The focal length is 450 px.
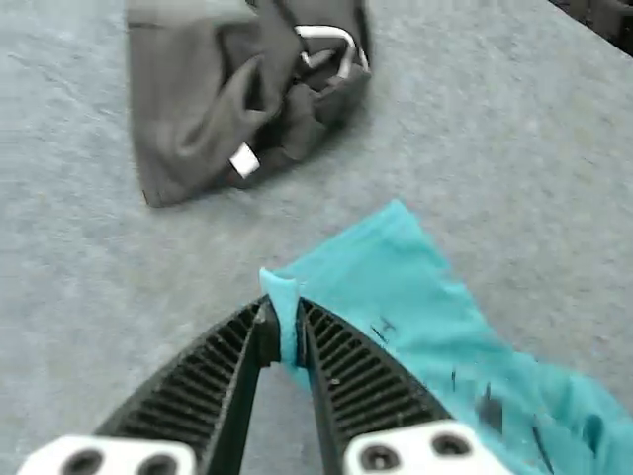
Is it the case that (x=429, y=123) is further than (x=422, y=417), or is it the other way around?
(x=429, y=123)

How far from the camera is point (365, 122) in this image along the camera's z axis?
0.37 metres

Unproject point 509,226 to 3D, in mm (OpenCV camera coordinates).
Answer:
(168, -6, 375)

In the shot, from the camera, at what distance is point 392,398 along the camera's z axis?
9.0cm

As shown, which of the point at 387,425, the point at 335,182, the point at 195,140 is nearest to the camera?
the point at 387,425

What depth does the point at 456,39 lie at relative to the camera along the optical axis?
402mm

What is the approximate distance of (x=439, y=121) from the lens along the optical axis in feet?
1.25

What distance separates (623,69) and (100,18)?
471 mm

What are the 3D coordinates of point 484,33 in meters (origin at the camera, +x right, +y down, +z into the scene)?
(0.161, -0.181, 0.409)

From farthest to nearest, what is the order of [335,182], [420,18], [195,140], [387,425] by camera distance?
[420,18] > [335,182] > [195,140] > [387,425]

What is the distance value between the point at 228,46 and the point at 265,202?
11.7 centimetres

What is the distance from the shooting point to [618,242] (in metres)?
0.39

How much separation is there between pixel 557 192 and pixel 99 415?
39.3 cm

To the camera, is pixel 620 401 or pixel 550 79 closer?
pixel 620 401

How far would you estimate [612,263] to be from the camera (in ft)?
1.26

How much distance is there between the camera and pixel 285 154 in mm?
329

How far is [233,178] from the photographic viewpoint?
32.8 centimetres

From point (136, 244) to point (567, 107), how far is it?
1.269 ft

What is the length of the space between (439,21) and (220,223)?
10.46 inches

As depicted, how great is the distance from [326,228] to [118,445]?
279mm

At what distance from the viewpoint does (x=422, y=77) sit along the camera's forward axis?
387mm

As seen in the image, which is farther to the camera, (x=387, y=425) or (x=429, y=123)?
(x=429, y=123)

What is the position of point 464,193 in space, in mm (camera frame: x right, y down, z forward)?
(130, -33, 373)
